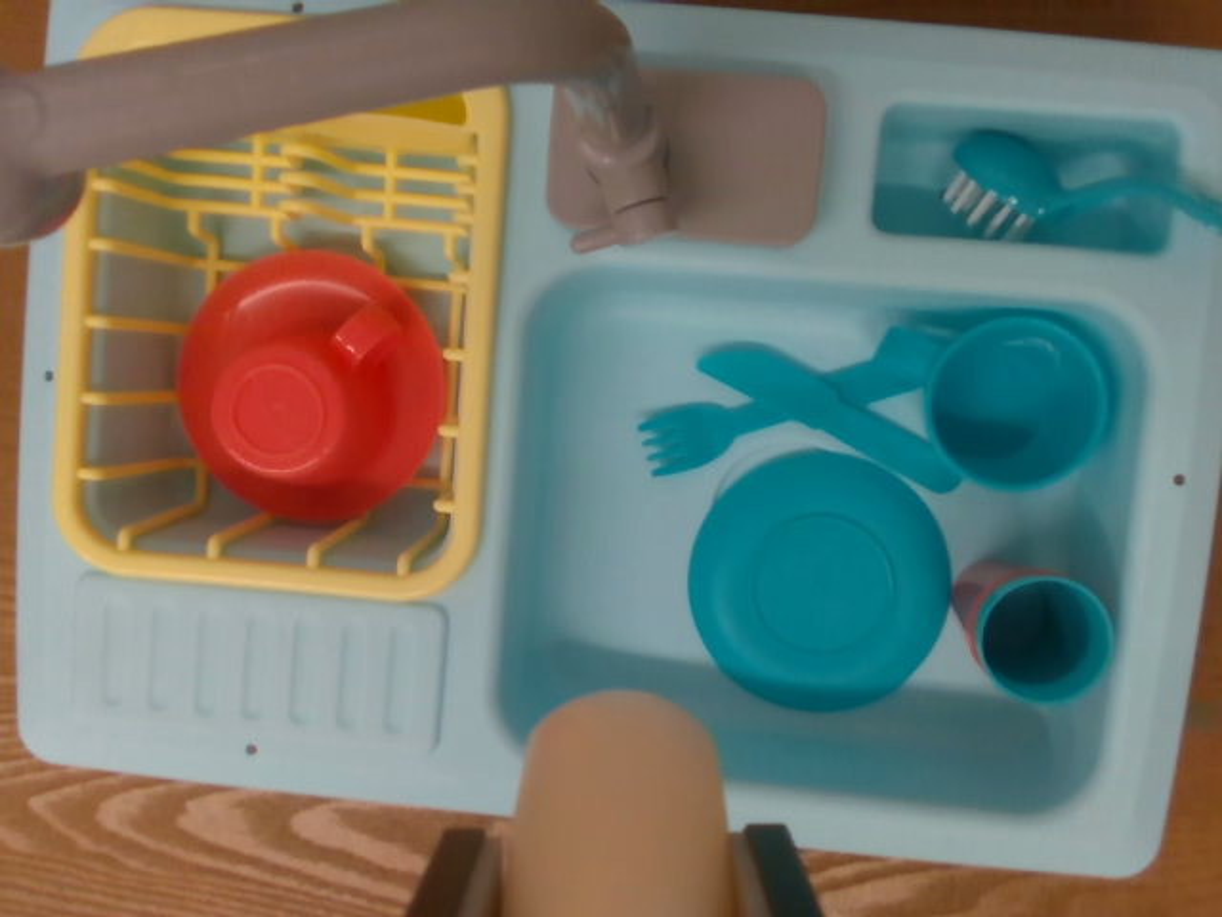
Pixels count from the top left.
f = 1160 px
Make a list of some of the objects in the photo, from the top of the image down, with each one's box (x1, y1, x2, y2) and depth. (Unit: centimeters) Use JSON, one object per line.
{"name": "toy kitchen sink", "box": [17, 6, 1222, 875], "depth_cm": 39.4}
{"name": "yellow dish rack", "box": [53, 8, 508, 600], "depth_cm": 42.2}
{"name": "teal brush", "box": [943, 132, 1222, 241], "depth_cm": 38.2}
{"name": "red cup", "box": [179, 252, 445, 520], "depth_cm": 39.5}
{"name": "teal cup", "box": [926, 317, 1109, 491], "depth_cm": 43.1}
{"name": "teal fork", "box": [638, 327, 945, 478], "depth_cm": 44.1}
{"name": "teal knife", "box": [697, 344, 960, 493], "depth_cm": 43.4}
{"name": "teal plate", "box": [689, 451, 951, 711], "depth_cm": 43.5}

